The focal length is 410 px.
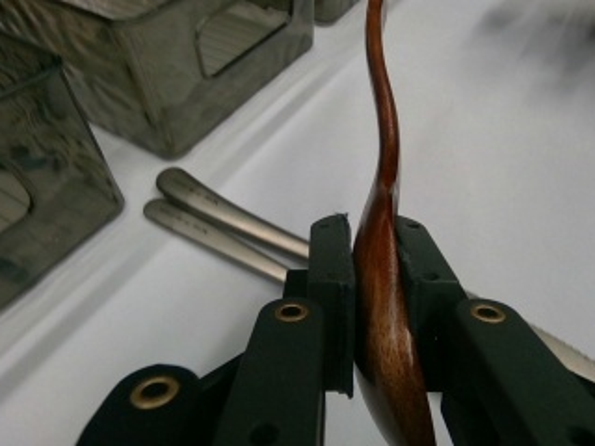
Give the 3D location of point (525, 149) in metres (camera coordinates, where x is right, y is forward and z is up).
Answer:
(0.137, 0.232, 0.044)

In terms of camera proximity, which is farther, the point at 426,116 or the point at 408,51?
the point at 408,51

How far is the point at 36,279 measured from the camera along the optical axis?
182mm

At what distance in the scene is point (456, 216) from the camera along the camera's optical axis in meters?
0.202

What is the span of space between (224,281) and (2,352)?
87mm

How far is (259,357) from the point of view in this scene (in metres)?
0.061

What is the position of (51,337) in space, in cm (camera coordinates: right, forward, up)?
(-9.8, 16.9, -4.6)

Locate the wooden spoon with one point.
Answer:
(385, 175)

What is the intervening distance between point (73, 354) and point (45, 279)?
0.040 m

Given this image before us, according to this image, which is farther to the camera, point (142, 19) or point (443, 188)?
point (443, 188)

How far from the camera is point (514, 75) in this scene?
0.911 feet

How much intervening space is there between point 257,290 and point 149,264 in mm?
51

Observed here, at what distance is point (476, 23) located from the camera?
321mm

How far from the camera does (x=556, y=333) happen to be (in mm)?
163

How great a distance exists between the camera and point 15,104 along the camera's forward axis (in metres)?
0.143

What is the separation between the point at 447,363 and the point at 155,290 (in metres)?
0.141

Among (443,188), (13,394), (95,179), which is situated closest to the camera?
(13,394)

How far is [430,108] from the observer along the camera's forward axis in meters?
0.255
